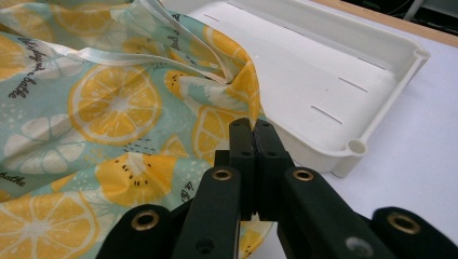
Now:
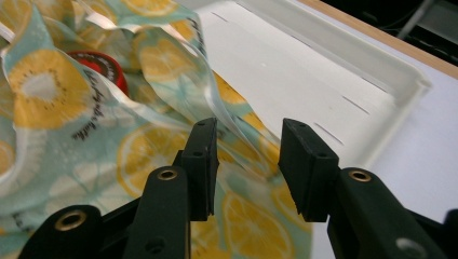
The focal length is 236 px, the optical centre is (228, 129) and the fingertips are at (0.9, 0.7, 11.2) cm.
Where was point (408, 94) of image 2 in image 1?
[407, 67]
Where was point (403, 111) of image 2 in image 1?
[400, 84]
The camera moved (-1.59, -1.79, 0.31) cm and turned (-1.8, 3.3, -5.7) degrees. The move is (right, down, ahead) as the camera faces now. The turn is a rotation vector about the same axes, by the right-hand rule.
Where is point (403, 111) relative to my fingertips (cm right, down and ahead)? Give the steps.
In image 1: (400, 84)
Lens distortion: small
With the camera's turn undone = (400, 84) rotated by (1.8, -3.3, 5.7) degrees = (385, 94)
Disparity in x = 385 − 403 = -18 px
Pixels from centre = 385 − 228 = 157 px
Depth = (focal length × move right − pixels from centre × move ahead) ÷ disparity = (236 × (-1.59) − 157 × 0.31) ÷ (-18) = (-375.24 − 48.67) ÷ (-18) = -423.91 ÷ (-18) = 23.6 cm
Right of the camera ≈ 17.7 cm
Down from the camera ≈ -1.8 cm
Offset = (right, down, depth) − fingertips = (17.7, -1.8, 23.6) − (0.9, 0.7, 11.2) = (16.8, -2.5, 12.4) cm
Between the fingers? no
